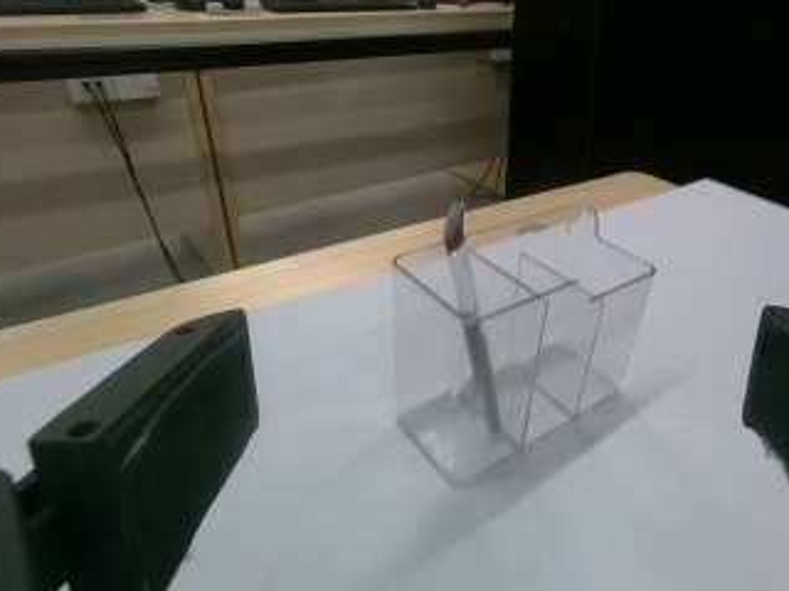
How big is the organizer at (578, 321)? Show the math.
True span ≈ 13.6 cm
Opposite edges: (394, 380), (643, 309)
Apparent span = sqrt((643 - 394)^2 + (380 - 309)^2) = 259 px
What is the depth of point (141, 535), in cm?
6.0
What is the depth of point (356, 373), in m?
0.327
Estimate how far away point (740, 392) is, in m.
0.327
